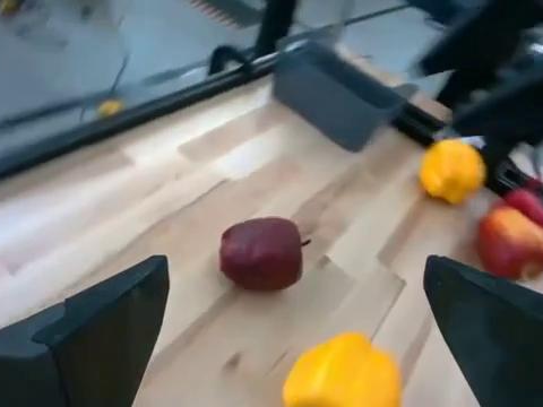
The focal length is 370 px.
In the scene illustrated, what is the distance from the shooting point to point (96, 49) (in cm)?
200.1

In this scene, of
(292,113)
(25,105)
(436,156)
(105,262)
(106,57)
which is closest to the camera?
(105,262)

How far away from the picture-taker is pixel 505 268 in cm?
42.2

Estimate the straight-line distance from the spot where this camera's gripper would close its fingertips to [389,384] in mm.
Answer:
191

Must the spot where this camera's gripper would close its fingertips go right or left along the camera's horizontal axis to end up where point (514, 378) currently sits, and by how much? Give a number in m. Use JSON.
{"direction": "right", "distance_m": 0.041}

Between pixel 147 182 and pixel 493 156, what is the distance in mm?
509

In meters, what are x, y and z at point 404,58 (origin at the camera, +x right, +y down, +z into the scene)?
(1.124, -1.230, 3.115)

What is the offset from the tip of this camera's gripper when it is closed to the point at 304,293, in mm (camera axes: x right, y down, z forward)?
(25, 69, 253)

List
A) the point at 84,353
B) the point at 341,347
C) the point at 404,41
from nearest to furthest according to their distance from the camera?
1. the point at 84,353
2. the point at 341,347
3. the point at 404,41

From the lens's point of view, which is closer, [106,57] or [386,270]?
[386,270]

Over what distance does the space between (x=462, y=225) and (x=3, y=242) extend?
527 mm

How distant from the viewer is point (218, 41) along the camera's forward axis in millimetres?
2459

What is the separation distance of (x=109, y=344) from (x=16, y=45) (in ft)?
7.577

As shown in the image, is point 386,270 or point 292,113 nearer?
point 386,270

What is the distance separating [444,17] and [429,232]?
0.588 metres

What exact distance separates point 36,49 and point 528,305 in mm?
2324

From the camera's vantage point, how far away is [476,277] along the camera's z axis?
8.8cm

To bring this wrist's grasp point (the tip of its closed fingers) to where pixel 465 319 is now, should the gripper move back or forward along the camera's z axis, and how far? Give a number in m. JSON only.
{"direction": "back", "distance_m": 0.022}

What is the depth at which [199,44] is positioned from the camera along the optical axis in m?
2.361

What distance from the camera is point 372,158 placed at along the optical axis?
54.7 cm

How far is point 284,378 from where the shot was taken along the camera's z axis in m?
0.303

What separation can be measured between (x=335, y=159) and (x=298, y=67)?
145 millimetres

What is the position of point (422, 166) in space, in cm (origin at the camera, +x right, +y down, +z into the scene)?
(21.7, -5.3, 52.9)

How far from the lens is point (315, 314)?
349 millimetres

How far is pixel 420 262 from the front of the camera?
433mm

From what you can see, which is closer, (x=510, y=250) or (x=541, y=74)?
(x=541, y=74)

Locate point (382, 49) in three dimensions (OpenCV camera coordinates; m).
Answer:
(0.945, -1.310, 3.122)
